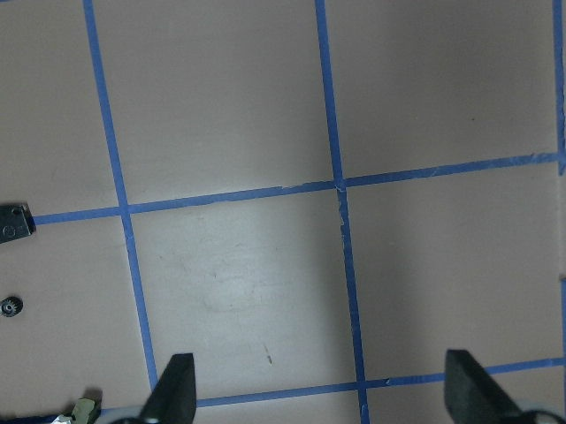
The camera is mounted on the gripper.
In order to align with the small black toothed bearing gear located at [12, 305], should the arm translate left or right?
Answer:
left
if the hand moves 40 cm straight ahead, does it still fall short of the small black toothed bearing gear located at [12, 305]
Answer:
no
